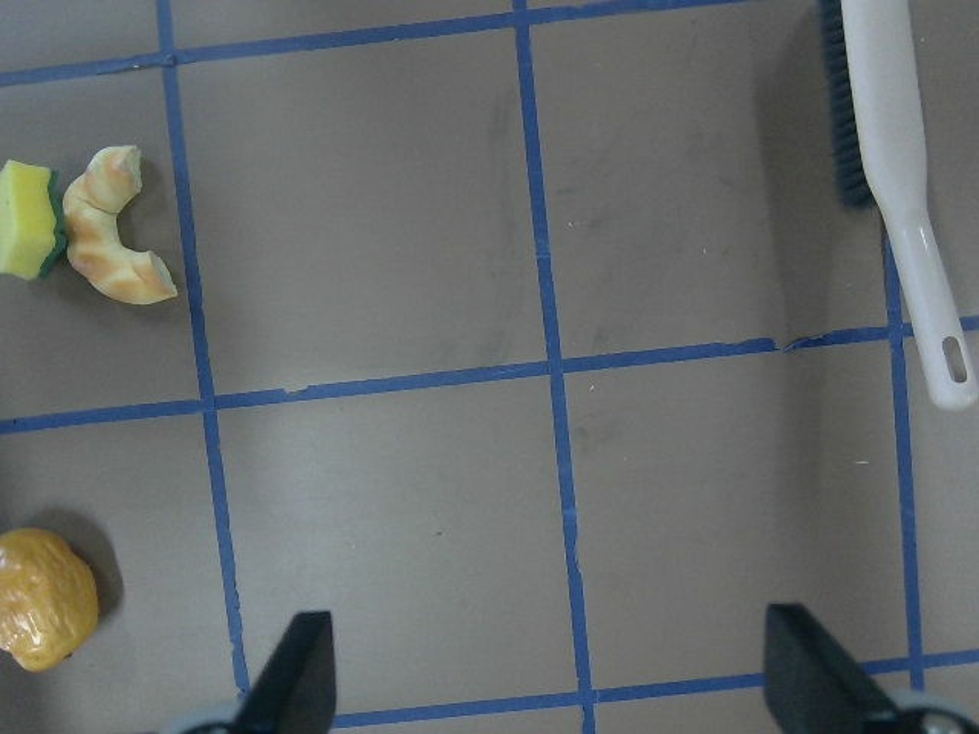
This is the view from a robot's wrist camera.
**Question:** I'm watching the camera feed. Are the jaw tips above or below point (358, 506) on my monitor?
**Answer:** below

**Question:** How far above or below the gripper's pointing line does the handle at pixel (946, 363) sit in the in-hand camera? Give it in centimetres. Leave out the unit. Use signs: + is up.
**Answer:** 3.5

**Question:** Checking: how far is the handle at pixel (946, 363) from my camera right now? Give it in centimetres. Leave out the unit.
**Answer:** 41.4

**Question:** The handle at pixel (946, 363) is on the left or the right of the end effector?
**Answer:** right

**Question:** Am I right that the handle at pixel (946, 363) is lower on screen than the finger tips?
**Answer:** no

